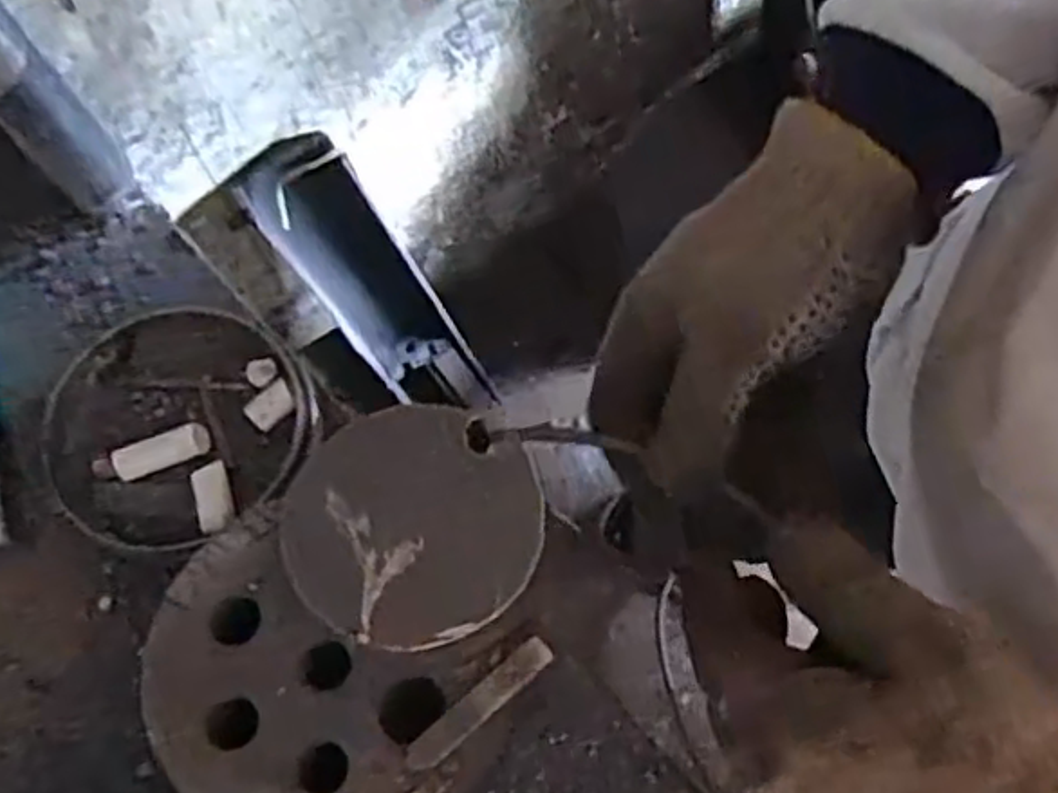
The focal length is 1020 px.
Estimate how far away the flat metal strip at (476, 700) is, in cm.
29.9
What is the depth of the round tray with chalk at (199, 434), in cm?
37.2
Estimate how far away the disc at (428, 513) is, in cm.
28.8
